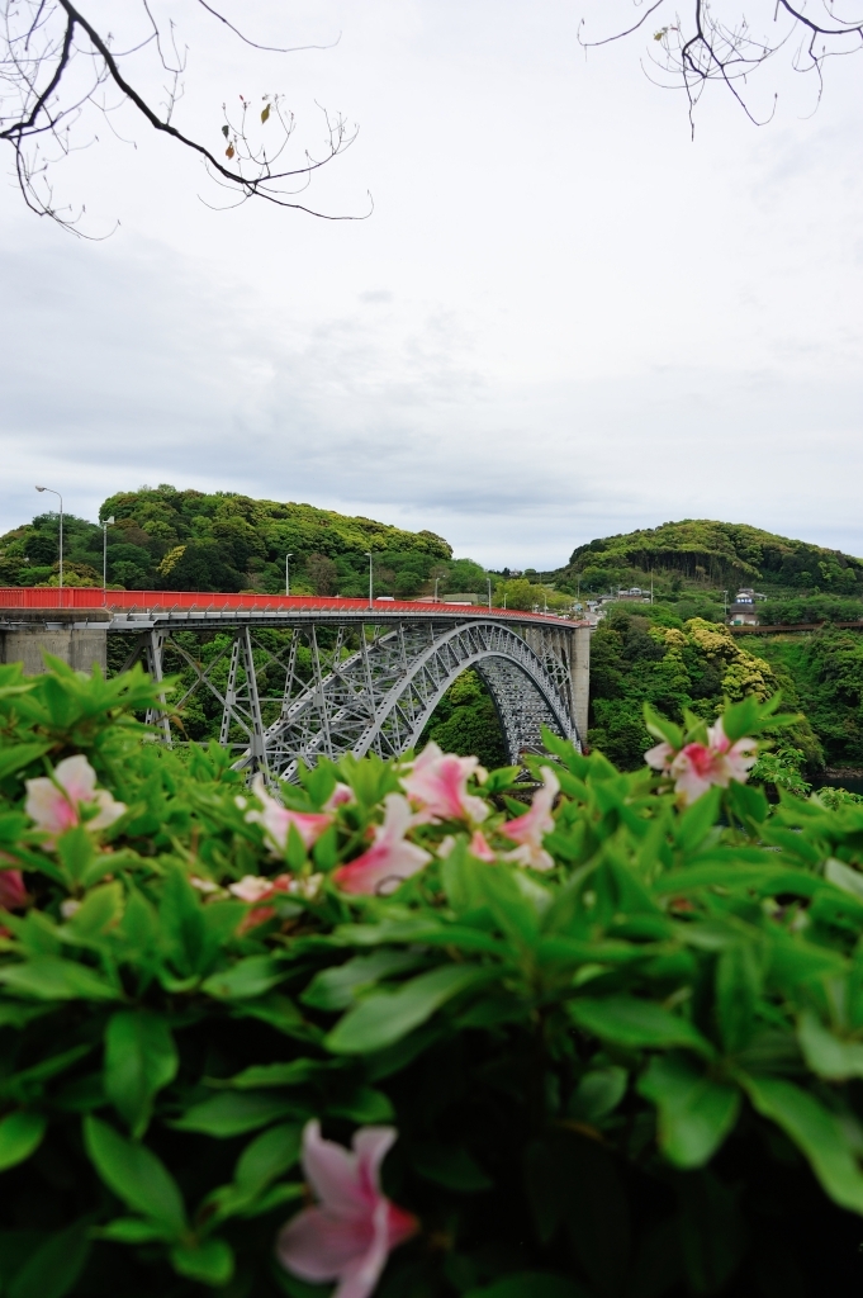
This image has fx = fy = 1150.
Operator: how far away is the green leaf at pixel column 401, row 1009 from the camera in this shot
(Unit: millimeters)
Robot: 508 millimeters
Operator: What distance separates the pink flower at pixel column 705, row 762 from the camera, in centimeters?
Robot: 54.9 centimeters
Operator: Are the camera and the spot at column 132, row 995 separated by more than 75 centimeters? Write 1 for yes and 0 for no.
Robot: 0
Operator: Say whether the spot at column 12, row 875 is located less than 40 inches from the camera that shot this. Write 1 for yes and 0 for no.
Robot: 1
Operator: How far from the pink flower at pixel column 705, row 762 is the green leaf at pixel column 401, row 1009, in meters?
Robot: 0.183 meters
